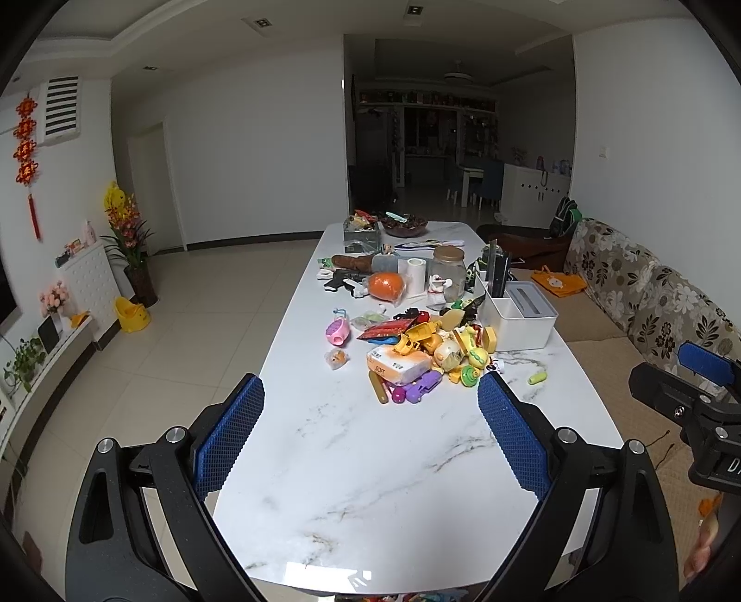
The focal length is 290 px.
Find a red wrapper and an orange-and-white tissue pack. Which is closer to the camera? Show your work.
Red wrapper: at (385, 330), depth ≈ 66.9 cm
Orange-and-white tissue pack: at (398, 363), depth ≈ 57.0 cm
Comparison: 57.0 < 66.9
Closer: orange-and-white tissue pack
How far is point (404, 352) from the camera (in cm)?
59.5
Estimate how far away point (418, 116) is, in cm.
569.0
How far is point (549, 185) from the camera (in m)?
3.064
